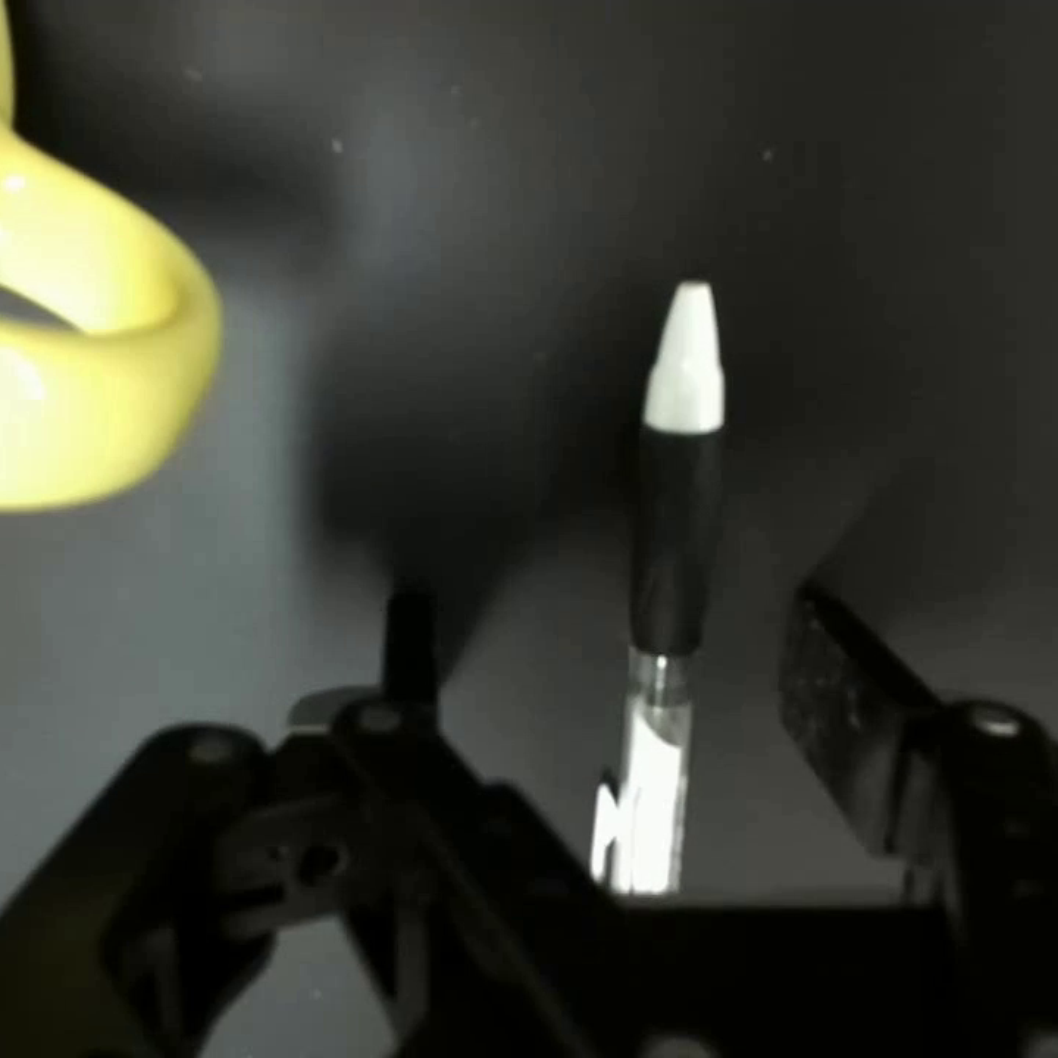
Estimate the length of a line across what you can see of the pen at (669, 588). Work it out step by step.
Real size ~ 1.1 cm
Opposite edges: (633, 584), (707, 593)
Apparent size = sqrt((707 - 633)**2 + (593 - 584)**2) = 75 px
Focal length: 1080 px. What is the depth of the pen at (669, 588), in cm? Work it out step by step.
Depth = focal length * real size / apparent size = 1080 * 1.1 / 75 = 15.8 cm
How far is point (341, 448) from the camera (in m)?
0.158
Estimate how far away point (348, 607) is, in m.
0.169
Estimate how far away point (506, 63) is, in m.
0.136
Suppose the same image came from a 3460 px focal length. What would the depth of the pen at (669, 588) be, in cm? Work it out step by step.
Depth = focal length * real size / apparent size = 3460 * 1.1 / 75 = 50.7 cm
